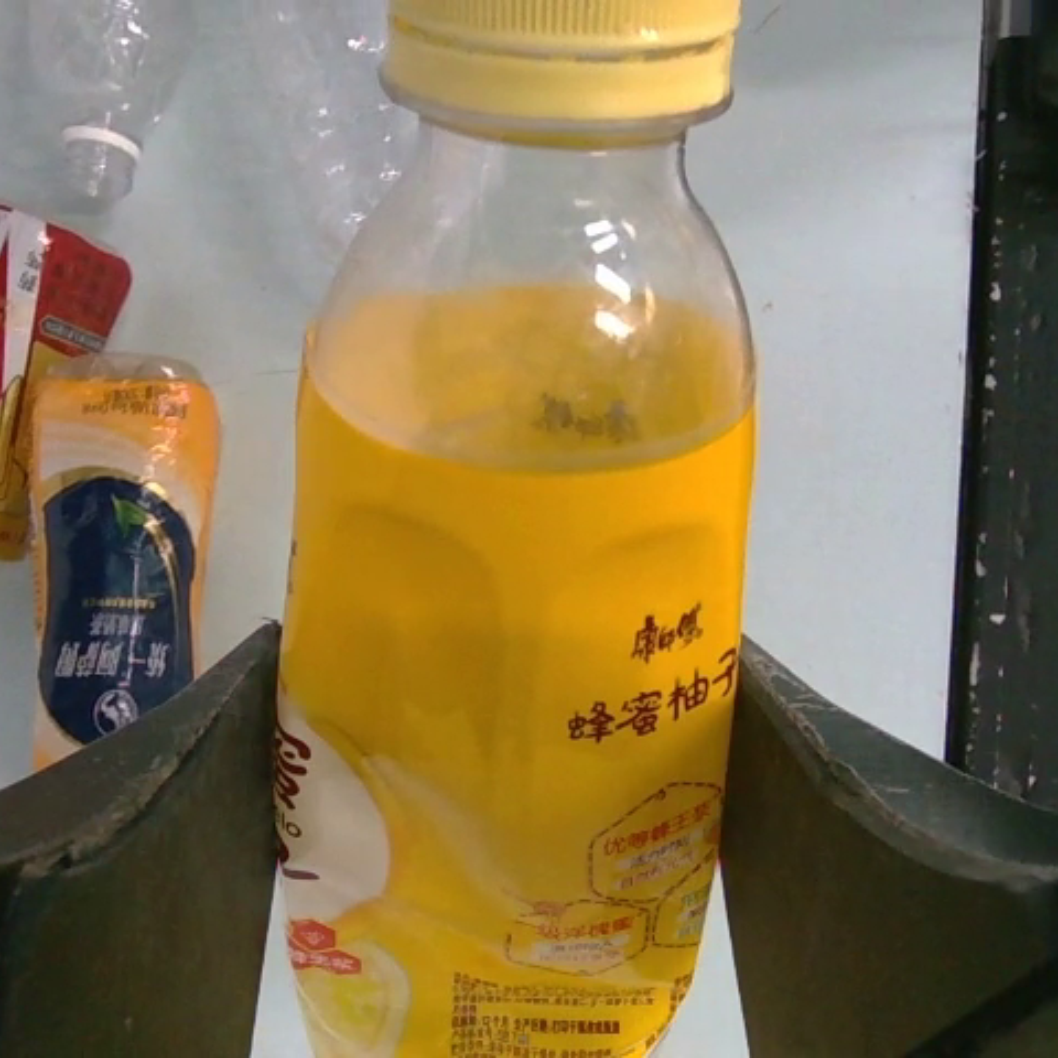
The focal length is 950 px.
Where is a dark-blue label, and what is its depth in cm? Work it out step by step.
Location: (117, 538)
Edges: (47, 610), (190, 610)
Apparent size = 190 - 47 = 143 px
Real size ~ 5.0 cm
Distance = focal length * real size / apparent size = 950 * 5.0 / 143 = 33.2 cm
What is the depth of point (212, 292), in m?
0.416
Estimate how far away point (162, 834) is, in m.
0.082
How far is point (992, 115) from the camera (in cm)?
34.7
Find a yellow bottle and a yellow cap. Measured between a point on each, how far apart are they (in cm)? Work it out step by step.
Yellow bottle: at (508, 682), depth ~ 10.0 cm
Yellow cap: at (534, 60), depth ~ 7.2 cm
Offset across the image ~ 5.2 cm
Depth offset = 10.0 - 7.2 = 2.8 cm
Straight-line distance = sqrt(offset across the image**2 + depth offset**2) = sqrt(5.2**2 + 2.8**2) = 5.9 cm
